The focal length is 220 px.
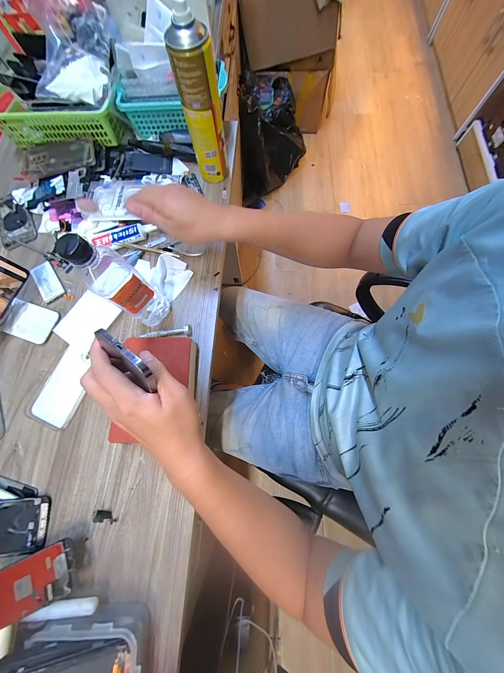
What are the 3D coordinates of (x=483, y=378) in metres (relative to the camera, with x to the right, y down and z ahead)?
(0.192, 0.035, 0.183)

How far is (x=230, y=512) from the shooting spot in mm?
255

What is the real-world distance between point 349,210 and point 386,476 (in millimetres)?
1454

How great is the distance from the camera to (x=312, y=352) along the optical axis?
51.1 centimetres

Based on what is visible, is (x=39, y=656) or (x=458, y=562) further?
(x=39, y=656)

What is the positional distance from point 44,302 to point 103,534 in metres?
0.414

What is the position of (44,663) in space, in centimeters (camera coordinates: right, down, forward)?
(-22.9, 36.1, 24.4)

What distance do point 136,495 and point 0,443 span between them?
0.253 meters

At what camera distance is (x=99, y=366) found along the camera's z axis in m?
0.228

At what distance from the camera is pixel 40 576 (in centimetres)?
29.4

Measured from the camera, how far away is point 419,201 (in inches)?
51.97

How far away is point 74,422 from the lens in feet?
1.223

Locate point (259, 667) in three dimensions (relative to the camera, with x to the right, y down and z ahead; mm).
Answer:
(22, 924, 616)

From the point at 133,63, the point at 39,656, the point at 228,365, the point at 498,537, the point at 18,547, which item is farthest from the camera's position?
the point at 228,365

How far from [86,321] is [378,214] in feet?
5.205

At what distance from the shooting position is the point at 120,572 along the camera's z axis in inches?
12.56

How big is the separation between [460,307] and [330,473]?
1.259ft

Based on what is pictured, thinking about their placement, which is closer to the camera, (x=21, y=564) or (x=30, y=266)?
(x=21, y=564)

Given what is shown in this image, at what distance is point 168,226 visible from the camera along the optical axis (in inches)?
12.77

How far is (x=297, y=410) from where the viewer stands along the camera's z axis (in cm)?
47.6

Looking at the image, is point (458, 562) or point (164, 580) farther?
point (164, 580)

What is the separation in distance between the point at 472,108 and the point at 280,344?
187.2 cm

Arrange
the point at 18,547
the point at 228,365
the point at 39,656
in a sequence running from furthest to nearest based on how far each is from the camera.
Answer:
the point at 228,365
the point at 18,547
the point at 39,656
